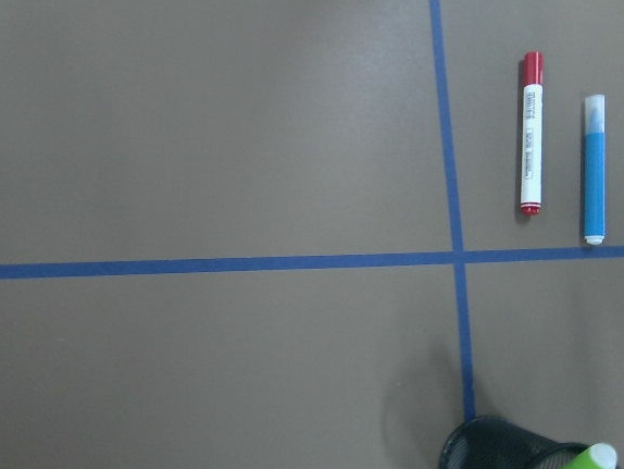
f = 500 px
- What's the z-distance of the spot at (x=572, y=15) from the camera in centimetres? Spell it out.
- Forty-seven centimetres
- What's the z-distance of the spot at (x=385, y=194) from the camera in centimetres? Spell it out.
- Forty-one centimetres
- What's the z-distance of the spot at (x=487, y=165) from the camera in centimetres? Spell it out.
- Forty-three centimetres
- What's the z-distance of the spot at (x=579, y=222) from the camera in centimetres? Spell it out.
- Forty-five centimetres
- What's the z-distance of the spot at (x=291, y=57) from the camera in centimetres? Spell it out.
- Forty-one centimetres
